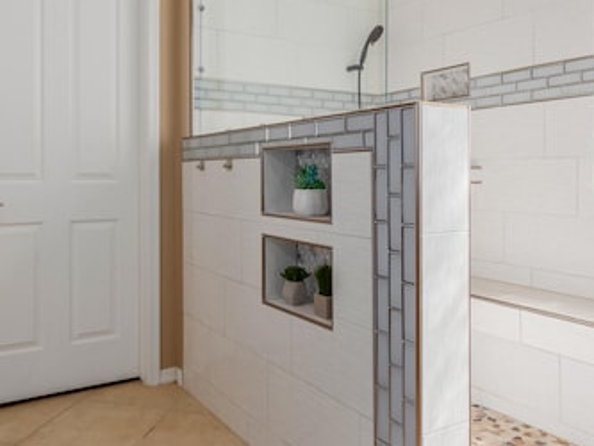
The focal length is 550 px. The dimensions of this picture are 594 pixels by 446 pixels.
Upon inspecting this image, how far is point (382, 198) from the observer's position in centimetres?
143

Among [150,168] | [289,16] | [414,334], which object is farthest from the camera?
[150,168]

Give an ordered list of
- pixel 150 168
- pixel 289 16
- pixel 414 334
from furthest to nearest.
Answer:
pixel 150 168
pixel 289 16
pixel 414 334

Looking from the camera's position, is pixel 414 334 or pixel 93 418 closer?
pixel 414 334

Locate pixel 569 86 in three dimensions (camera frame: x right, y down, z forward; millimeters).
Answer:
(1124, -573, 2348)

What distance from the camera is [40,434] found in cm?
210

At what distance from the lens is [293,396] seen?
1816mm

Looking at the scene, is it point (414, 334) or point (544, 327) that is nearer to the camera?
point (414, 334)

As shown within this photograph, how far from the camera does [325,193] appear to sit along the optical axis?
5.68ft

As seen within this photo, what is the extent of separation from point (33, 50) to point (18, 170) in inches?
20.2

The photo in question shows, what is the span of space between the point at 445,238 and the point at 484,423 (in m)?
1.21

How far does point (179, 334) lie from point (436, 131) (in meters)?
1.74

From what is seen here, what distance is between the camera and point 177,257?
103 inches

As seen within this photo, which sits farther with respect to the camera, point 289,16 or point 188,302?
point 188,302

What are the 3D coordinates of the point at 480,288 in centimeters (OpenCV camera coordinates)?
(80, 28, 256)

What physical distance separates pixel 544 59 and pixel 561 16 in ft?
0.60

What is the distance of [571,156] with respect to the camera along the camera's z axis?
2.36 meters

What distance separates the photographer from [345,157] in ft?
5.09

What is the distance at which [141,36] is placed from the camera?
2.47 meters

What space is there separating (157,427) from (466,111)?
1645 mm

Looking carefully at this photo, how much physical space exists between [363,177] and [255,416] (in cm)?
102

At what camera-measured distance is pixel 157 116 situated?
98.3 inches

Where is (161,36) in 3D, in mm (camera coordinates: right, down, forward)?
(-634, -870, 2479)
